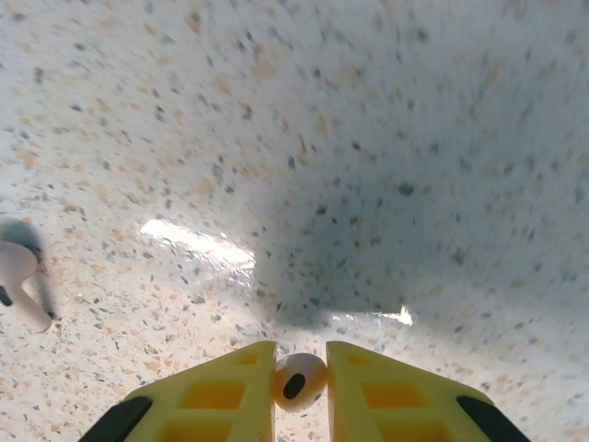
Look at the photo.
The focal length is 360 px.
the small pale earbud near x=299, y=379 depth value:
9.3 centimetres
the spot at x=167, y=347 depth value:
11.9 centimetres
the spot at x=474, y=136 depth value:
8.8 centimetres
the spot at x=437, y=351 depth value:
10.7 centimetres
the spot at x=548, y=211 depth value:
9.1 centimetres
